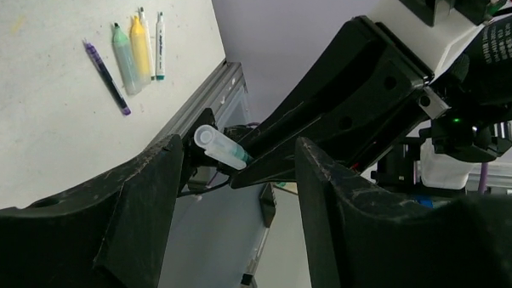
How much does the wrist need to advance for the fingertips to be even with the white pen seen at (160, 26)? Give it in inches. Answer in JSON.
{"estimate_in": 14.4}
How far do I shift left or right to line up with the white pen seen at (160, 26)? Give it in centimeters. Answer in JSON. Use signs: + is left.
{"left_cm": 14.5}
